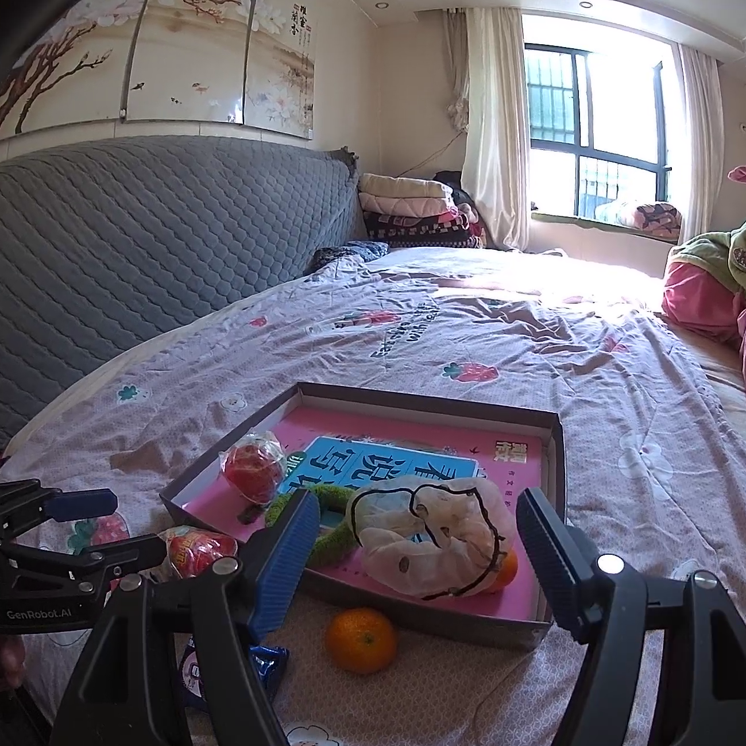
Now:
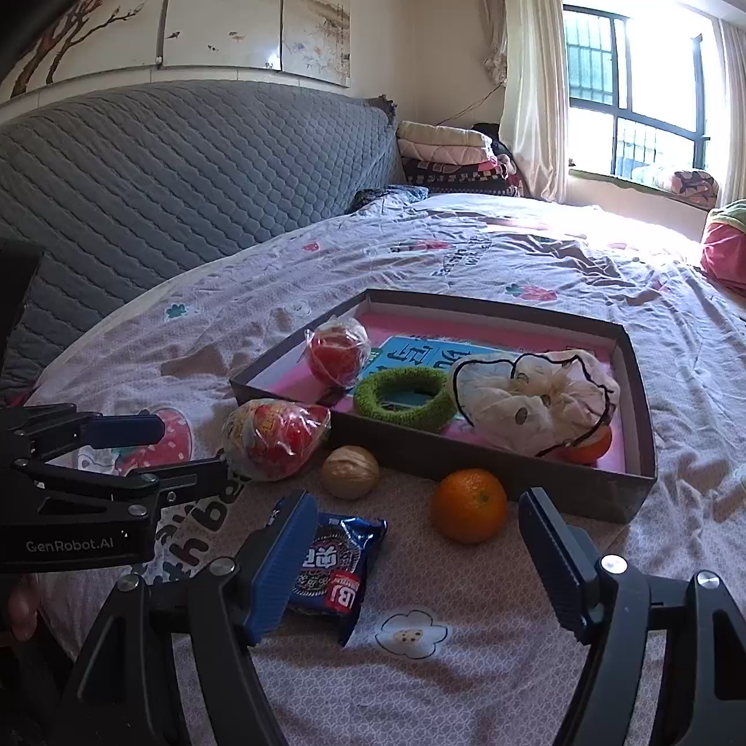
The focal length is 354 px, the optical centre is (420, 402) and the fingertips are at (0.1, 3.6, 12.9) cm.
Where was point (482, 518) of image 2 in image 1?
[367, 657]
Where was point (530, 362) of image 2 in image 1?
[429, 492]
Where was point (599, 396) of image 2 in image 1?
[490, 541]
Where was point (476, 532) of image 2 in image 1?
[365, 666]
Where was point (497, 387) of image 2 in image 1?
[388, 527]
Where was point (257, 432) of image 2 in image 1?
[172, 564]
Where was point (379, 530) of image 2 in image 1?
[280, 657]
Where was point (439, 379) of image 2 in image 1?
[346, 502]
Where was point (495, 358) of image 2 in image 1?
[396, 485]
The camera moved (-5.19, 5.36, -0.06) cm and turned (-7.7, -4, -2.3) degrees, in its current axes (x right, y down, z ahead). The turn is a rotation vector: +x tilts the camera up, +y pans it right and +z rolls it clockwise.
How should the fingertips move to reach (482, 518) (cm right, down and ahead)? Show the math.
In image 1: (367, 657)
Lens distortion: too large to triangulate
Depth by eye ≈ 16.5 cm
Right of the camera ≈ 3.0 cm
Down from the camera ≈ 5.7 cm
From the fingertips = (right, down, depth) - fingertips = (3.0, 5.7, 16.5) - (0.1, 3.6, 12.9) = (2.9, 2.1, 3.6) cm
If I closed now, would that point be between the fingertips? no
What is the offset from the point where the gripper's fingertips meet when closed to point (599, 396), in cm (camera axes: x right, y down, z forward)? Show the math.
In image 1: (490, 541)
Lens distortion: too large to triangulate
Depth by eye ≈ 17.3 cm
Right of the camera ≈ 9.7 cm
Down from the camera ≈ -0.3 cm
From the fingertips = (right, down, depth) - fingertips = (9.7, -0.3, 17.3) - (0.1, 3.6, 12.9) = (9.6, -3.9, 4.4) cm
If I closed now, would that point be between the fingertips? no
